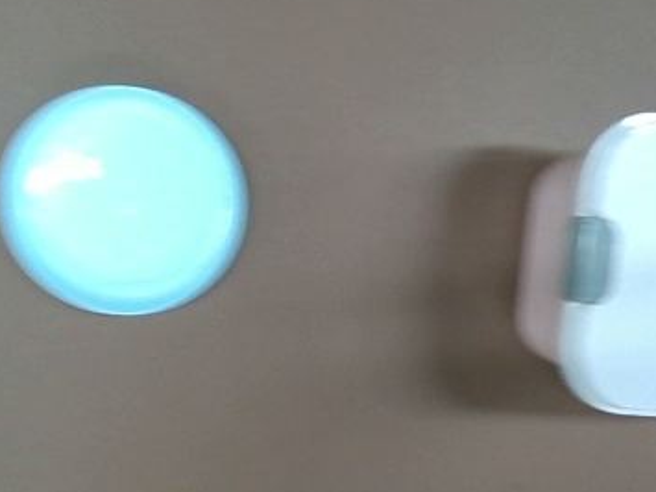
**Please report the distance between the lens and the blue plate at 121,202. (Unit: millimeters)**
615mm

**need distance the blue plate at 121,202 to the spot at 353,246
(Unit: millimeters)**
204mm

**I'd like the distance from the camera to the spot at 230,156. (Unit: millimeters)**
622mm

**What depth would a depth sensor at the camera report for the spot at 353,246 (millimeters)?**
660mm

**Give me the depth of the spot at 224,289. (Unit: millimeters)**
640mm

